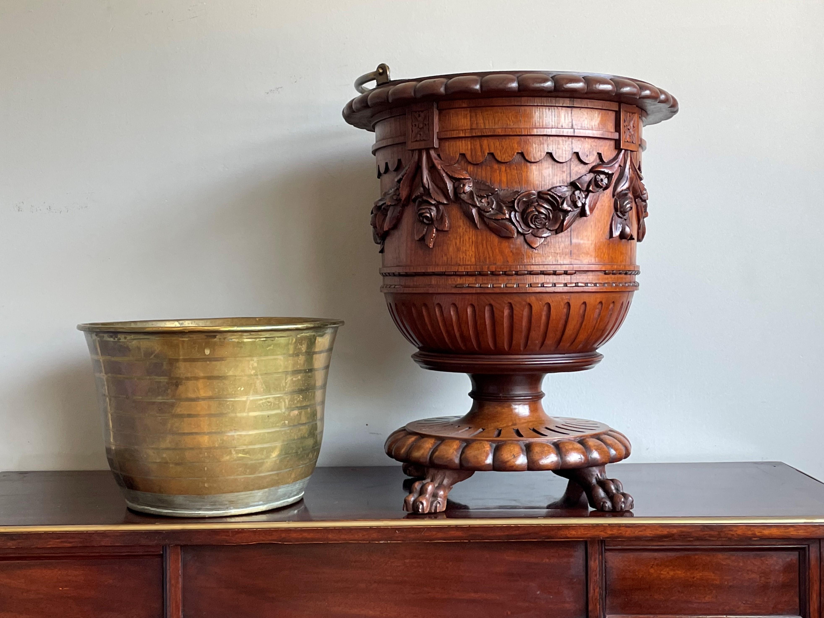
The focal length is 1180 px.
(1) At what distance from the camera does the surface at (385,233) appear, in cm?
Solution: 153.4
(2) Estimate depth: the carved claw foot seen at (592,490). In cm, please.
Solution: 147.9
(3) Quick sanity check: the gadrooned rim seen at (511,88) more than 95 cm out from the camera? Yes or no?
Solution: yes
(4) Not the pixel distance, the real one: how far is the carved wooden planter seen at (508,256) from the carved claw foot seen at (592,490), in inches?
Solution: 12.3
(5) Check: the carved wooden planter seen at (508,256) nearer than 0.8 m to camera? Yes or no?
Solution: no
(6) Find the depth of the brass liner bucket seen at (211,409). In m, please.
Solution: 1.435
